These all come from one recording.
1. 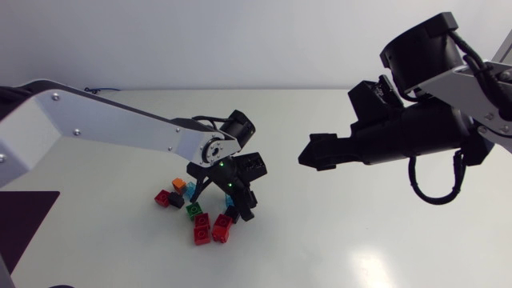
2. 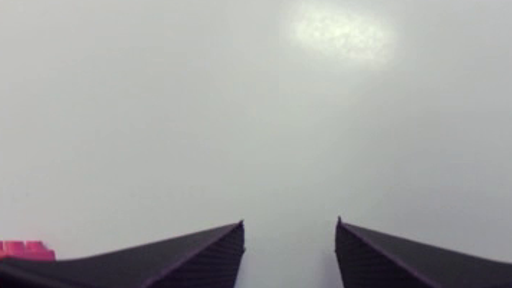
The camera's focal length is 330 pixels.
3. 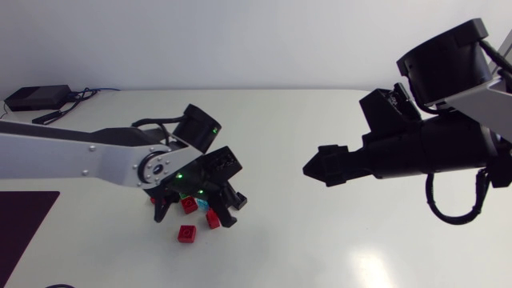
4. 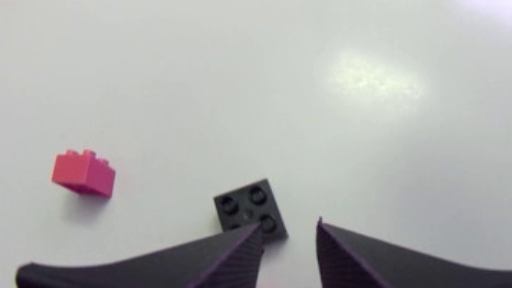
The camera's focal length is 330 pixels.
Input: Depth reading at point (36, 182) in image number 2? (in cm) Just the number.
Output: 14.7
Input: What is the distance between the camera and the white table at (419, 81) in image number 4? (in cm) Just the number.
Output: 19.9
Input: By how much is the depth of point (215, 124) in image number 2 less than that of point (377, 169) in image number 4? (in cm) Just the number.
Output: 4.2
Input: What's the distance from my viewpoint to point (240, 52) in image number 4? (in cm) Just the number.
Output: 23.0
